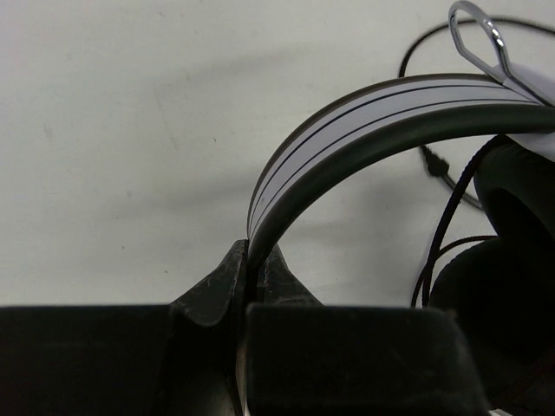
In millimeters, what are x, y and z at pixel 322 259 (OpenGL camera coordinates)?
(49, -46, -324)

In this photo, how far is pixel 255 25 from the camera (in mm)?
299

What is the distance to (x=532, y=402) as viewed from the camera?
0.475ft

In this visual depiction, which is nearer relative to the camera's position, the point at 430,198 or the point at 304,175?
the point at 304,175

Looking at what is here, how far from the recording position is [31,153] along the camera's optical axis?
1.040ft

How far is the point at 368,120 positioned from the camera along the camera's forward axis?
95mm

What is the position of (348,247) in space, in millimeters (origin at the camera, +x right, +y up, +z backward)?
(73, -34, -322)

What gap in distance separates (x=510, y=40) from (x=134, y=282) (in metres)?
0.409

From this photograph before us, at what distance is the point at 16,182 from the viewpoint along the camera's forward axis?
32.1 centimetres

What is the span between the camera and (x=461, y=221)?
317 mm

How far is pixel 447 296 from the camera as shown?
18.8cm

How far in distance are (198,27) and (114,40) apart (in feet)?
0.253

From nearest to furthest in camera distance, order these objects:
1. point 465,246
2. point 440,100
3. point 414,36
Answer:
point 440,100 → point 414,36 → point 465,246

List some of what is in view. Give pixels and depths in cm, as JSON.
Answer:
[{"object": "white-and-black headband", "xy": [364, 113], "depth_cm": 9.9}]

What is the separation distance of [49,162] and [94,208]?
5.9 centimetres

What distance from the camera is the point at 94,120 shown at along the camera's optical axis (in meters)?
0.312

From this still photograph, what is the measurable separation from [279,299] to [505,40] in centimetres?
34.1

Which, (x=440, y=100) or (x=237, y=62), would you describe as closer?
(x=440, y=100)
